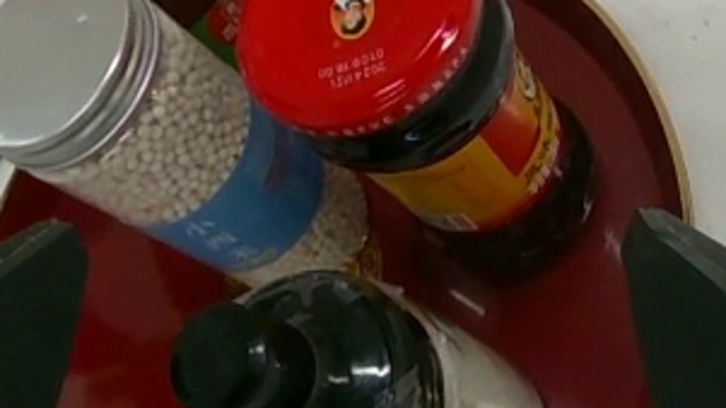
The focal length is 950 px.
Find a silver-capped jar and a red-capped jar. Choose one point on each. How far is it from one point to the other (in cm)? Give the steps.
Silver-capped jar: at (92, 92), depth ≈ 24.0 cm
Red-capped jar: at (375, 44), depth ≈ 22.6 cm
Offset across the image ≈ 7.2 cm
Depth offset = 24.0 − 22.6 = 1.4 cm
Straight-line distance = √(offset across the image² + depth offset²) = √(7.2² + 1.4²) = 7.3 cm
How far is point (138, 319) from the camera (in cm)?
39.3
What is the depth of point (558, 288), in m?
0.324
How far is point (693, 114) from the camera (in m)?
0.332
